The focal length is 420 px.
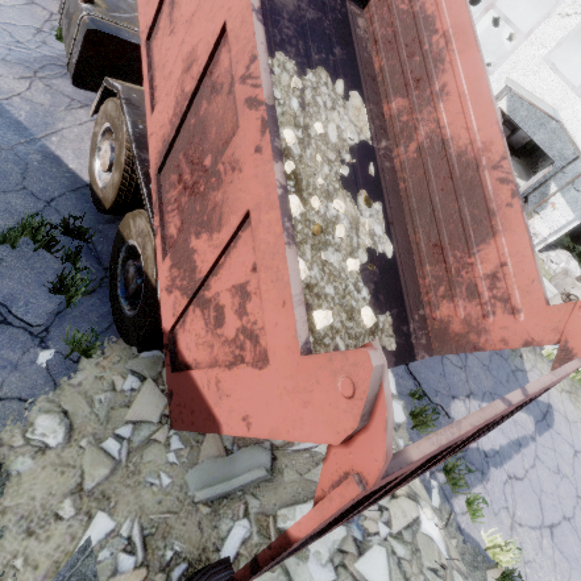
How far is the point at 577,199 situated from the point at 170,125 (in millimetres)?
13075

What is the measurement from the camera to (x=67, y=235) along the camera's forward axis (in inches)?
189

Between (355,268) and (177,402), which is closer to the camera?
(177,402)

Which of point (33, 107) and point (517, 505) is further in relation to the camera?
point (517, 505)

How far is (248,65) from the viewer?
2156 millimetres

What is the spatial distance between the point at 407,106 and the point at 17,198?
4495 mm

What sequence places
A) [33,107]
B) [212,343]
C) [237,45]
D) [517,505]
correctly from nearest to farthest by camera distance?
[237,45]
[212,343]
[33,107]
[517,505]

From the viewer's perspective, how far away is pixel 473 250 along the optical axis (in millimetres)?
4317

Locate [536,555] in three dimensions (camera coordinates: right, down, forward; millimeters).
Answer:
(3508, 3704, 6064)

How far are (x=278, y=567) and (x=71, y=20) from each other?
5.99 metres

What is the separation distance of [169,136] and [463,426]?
2610mm

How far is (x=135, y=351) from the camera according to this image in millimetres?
4523

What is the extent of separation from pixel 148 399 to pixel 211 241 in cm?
241

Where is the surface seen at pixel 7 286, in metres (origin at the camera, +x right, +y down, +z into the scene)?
(-2.55, -0.08, 4.20)

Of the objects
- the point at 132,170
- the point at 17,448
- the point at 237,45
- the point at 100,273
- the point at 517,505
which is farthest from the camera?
the point at 517,505

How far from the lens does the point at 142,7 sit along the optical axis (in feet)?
10.8

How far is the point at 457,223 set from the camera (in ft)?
14.6

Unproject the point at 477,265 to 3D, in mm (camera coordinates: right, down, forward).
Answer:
(2002, -276, 4293)

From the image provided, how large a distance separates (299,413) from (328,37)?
14.9 feet

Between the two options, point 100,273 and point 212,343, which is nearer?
point 212,343

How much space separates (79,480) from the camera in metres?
3.78

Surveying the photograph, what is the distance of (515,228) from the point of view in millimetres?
3944

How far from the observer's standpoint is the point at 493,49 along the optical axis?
662 inches
